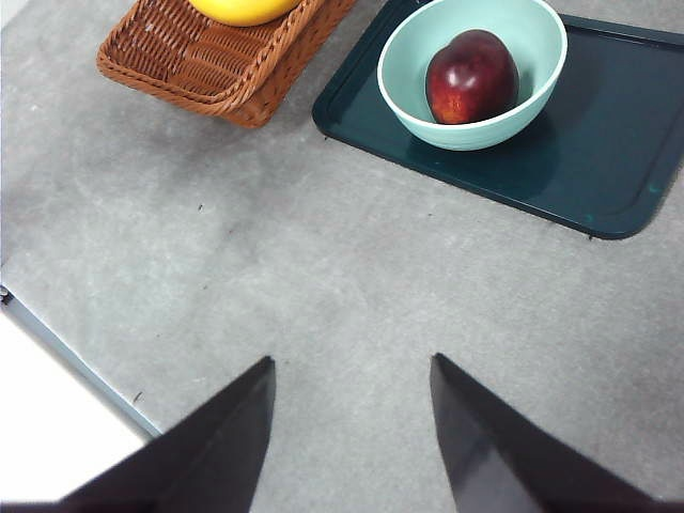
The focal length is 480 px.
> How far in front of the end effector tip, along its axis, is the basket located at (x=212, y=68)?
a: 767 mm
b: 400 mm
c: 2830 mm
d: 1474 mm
b: 400 mm
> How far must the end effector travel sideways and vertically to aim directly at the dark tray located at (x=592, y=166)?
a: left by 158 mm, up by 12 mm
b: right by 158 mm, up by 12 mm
b: right by 158 mm, up by 12 mm
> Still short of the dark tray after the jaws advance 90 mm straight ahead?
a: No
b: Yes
b: Yes
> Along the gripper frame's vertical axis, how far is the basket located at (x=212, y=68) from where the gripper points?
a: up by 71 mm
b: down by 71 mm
a: up by 71 mm
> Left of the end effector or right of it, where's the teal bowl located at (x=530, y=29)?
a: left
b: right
b: right
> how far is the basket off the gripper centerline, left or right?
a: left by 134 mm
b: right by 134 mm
a: left by 134 mm
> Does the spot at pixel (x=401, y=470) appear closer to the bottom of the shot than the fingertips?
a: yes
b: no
a: yes
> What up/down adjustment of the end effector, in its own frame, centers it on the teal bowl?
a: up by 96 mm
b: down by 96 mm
a: up by 96 mm
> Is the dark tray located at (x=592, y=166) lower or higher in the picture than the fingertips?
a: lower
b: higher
b: higher
